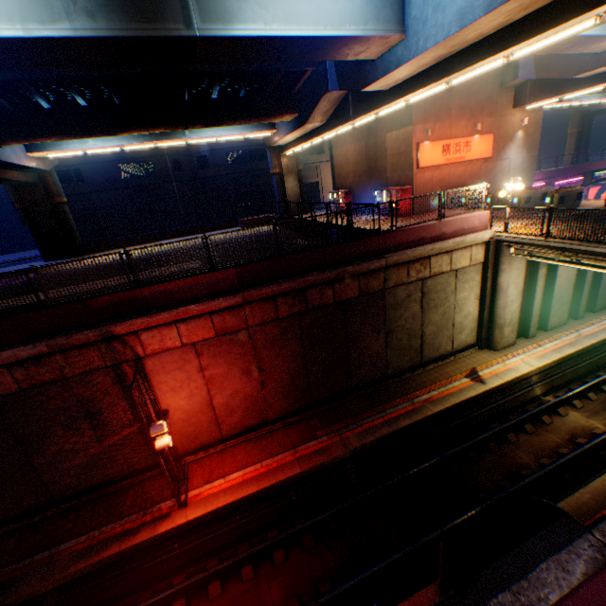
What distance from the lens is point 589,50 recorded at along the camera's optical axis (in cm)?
1585

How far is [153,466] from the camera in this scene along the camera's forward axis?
38.9ft

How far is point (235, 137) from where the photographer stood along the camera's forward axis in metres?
25.4

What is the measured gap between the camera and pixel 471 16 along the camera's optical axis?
8.45 m

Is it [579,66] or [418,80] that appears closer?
[418,80]

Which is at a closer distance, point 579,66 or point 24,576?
point 24,576

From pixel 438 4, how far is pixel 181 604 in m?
19.4

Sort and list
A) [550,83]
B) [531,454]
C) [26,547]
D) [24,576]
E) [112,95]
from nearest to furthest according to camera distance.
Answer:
1. [24,576]
2. [26,547]
3. [531,454]
4. [112,95]
5. [550,83]

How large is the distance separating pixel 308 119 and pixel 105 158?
90.9 ft

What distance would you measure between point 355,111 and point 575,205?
1300 centimetres

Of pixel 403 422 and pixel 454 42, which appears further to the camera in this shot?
pixel 403 422

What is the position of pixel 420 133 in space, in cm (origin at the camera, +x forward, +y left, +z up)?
(2045, -796, 1141)

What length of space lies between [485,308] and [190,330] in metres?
14.1

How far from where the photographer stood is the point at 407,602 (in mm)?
7281

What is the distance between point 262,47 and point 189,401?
499 inches

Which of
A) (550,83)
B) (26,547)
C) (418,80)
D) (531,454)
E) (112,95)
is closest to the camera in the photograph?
(26,547)

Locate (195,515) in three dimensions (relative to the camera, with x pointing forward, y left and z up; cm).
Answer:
(1000, 355, -702)

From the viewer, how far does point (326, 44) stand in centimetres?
1043

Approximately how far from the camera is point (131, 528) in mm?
9891

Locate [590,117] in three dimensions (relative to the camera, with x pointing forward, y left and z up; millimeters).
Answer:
(43500, -41257, 26576)

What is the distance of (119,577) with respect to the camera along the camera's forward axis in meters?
9.35

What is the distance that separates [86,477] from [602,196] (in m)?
52.6

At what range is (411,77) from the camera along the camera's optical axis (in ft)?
41.7
